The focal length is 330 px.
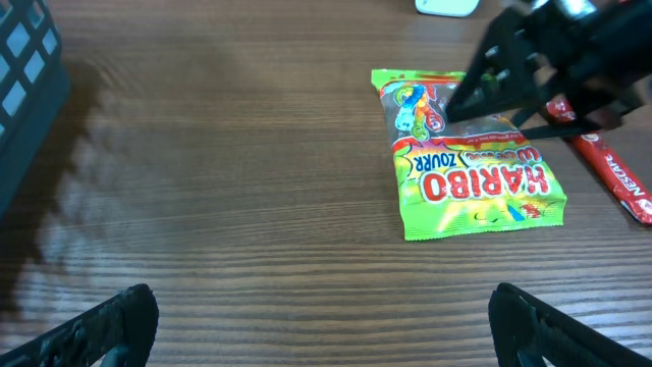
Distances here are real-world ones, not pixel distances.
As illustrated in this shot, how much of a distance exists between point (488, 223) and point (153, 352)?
0.257 metres

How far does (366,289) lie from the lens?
0.235 m

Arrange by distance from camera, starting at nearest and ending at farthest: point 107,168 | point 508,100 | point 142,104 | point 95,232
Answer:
point 508,100
point 95,232
point 107,168
point 142,104

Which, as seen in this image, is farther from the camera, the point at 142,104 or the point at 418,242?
the point at 142,104

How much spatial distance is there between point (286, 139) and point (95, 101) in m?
0.186

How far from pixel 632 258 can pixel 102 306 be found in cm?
36.2

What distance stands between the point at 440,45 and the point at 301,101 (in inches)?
8.38

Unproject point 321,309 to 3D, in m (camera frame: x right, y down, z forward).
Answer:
(-0.004, 0.085, 0.223)

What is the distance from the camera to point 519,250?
0.865 ft

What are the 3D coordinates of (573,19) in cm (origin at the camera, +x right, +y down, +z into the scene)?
(16.6, -11.1, 22.0)

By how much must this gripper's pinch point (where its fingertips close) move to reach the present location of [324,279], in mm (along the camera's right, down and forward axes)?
(-1, 34, 140)

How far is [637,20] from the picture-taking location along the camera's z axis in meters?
0.194

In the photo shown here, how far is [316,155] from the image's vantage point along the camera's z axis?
299 mm

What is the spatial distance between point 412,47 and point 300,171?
0.241 metres

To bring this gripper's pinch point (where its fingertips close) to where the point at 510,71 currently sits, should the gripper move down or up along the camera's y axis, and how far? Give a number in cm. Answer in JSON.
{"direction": "up", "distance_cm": 10.8}

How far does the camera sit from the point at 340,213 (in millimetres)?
267

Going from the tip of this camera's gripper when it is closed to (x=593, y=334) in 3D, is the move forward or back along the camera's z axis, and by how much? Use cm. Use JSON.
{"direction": "back", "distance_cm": 3.1}

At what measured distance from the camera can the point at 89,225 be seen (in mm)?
241

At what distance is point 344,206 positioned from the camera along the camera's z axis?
27.1cm

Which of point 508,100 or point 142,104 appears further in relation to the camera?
point 142,104

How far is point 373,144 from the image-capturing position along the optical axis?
31.3cm

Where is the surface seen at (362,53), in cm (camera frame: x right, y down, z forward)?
(4.2, -15.6, 39.3)

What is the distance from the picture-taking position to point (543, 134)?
0.298 metres

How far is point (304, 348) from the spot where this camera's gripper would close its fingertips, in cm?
13.5

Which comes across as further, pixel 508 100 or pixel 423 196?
pixel 423 196

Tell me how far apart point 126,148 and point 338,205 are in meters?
0.189

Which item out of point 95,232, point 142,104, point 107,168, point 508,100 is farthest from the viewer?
point 142,104
